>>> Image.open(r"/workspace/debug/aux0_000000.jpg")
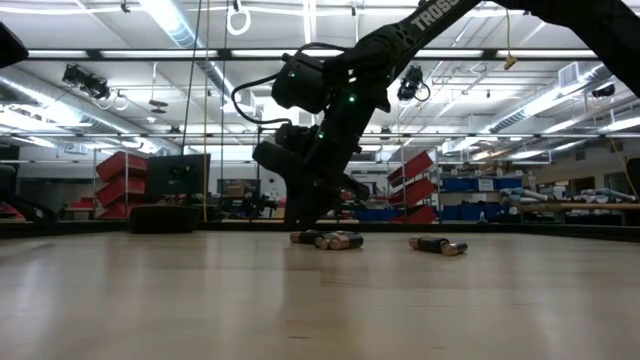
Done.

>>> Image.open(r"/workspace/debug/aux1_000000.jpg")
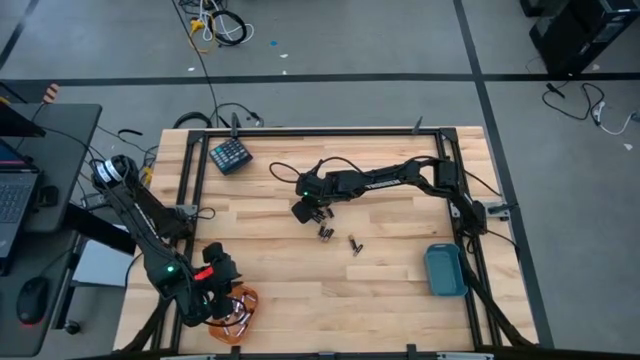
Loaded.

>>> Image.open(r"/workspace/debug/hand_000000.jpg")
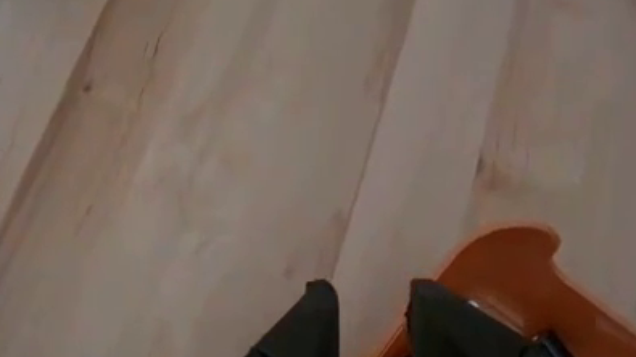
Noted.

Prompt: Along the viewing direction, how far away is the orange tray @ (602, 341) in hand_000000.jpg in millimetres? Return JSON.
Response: {"estimate_mm": 182}

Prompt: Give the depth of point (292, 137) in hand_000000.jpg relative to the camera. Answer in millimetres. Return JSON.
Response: {"estimate_mm": 230}

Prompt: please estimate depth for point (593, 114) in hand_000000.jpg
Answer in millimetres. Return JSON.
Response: {"estimate_mm": 239}

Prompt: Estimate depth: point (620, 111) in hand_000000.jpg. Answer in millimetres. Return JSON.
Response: {"estimate_mm": 240}

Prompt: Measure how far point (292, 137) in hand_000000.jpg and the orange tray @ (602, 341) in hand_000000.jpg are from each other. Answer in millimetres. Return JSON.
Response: {"estimate_mm": 145}

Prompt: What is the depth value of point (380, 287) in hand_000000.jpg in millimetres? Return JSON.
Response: {"estimate_mm": 210}

